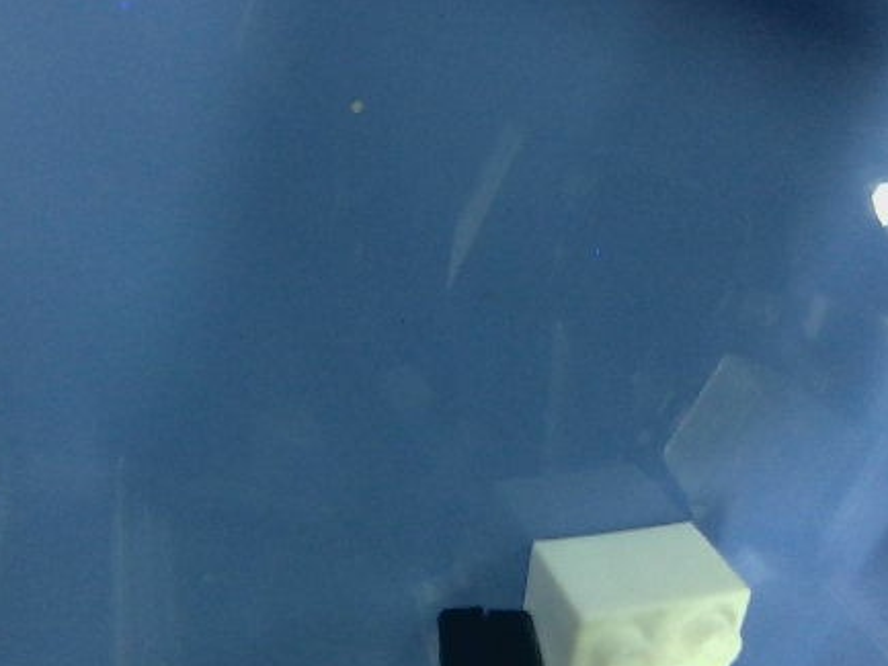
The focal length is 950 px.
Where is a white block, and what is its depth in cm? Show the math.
Position in the image: (638, 611)
Edge pixels: (526, 603), (738, 642)
Apparent size = sqrt((738 - 526)**2 + (642 - 603)**2) = 216 px
Actual size ~ 3.6 cm
Distance = focal length * actual size / apparent size = 950 * 3.6 / 216 = 15.8 cm
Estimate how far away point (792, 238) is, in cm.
15.7
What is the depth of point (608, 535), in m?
0.17
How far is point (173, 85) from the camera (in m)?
0.12
